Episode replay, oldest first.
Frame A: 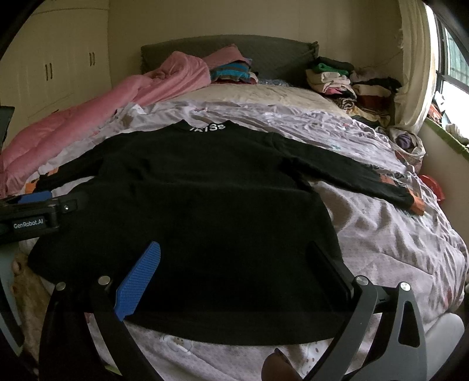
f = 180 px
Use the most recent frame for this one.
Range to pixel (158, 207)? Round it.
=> 0.22 m
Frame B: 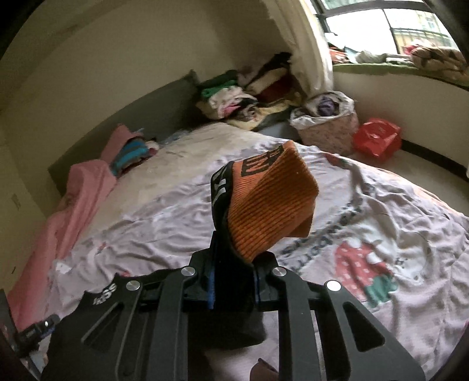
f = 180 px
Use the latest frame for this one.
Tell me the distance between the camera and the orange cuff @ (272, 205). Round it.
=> 0.08 m
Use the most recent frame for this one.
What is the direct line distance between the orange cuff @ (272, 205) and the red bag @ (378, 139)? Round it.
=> 1.31 m
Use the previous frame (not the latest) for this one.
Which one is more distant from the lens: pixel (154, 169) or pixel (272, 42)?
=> pixel (272, 42)
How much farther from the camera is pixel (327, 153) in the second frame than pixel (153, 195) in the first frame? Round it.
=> 0.17 m
